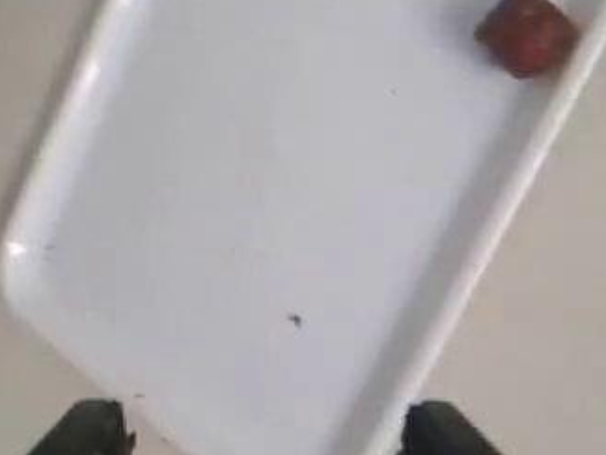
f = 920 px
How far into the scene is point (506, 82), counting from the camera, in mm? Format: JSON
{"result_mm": 311}
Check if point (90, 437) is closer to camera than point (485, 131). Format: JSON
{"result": true}
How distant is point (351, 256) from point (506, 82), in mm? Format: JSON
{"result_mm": 81}
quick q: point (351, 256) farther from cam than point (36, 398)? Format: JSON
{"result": false}
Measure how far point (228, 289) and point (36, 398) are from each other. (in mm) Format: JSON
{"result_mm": 110}
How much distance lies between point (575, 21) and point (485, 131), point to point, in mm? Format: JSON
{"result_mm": 44}
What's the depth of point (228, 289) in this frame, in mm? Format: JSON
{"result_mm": 357}
